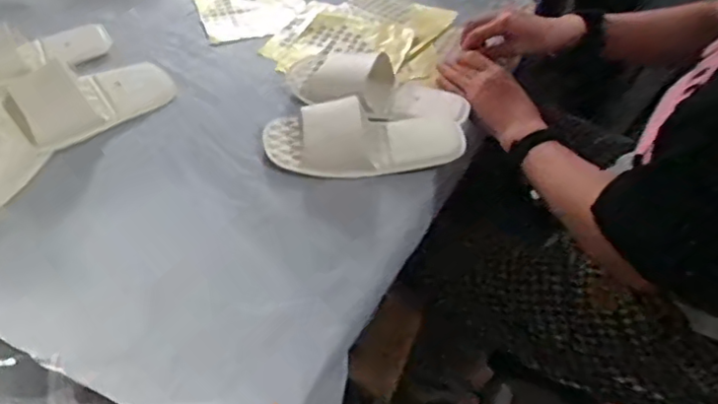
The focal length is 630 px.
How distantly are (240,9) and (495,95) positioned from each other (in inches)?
16.03

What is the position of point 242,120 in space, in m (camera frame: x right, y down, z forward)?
(-0.144, -0.100, 0.766)

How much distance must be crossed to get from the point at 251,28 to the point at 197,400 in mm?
549

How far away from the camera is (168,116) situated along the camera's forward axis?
774 mm

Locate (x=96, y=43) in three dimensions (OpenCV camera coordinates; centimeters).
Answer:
(-35.6, -21.5, 82.3)

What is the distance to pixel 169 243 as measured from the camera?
0.66 meters

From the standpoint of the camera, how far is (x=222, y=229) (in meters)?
0.67

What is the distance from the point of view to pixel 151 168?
0.71 metres

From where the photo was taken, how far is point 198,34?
0.88 m

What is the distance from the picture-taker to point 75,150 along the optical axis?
0.70 meters

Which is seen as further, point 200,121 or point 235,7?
point 235,7

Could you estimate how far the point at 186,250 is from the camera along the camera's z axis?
65.9 centimetres

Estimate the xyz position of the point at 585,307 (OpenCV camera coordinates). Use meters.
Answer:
(0.250, 0.117, 0.741)

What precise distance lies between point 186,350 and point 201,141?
26.5 centimetres

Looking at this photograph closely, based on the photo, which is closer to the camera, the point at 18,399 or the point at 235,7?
the point at 18,399

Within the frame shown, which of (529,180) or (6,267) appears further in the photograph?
(529,180)

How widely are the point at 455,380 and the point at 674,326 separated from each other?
0.27 meters

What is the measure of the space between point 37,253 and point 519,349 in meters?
0.56

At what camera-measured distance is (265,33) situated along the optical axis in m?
0.89

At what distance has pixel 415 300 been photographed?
808 millimetres

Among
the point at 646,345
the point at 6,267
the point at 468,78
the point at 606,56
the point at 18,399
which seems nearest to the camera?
the point at 18,399

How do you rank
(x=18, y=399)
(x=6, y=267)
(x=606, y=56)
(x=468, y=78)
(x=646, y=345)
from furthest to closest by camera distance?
(x=606, y=56) → (x=468, y=78) → (x=646, y=345) → (x=6, y=267) → (x=18, y=399)

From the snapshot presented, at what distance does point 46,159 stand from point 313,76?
0.33 meters
